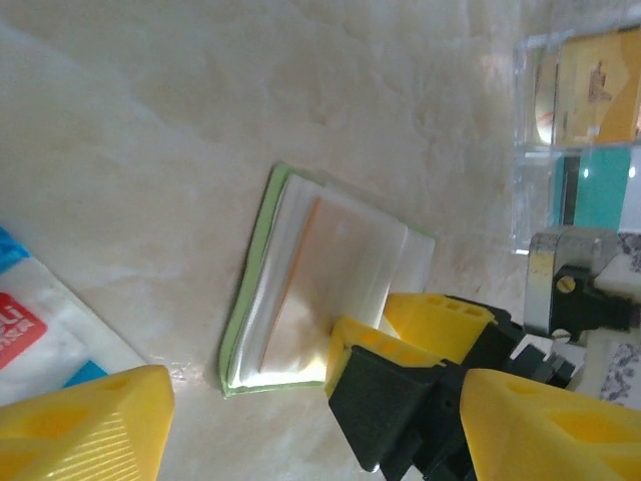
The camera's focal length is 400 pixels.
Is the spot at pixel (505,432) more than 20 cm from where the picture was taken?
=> nope
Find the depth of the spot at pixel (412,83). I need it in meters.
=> approx. 0.223 m
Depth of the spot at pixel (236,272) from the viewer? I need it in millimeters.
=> approx. 166 mm
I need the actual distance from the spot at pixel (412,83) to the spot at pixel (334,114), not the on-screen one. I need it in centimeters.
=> approx. 6.7 cm
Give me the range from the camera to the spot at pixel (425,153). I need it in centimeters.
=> approx. 24.9 cm
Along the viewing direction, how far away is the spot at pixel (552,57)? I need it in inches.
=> approx. 12.6 in
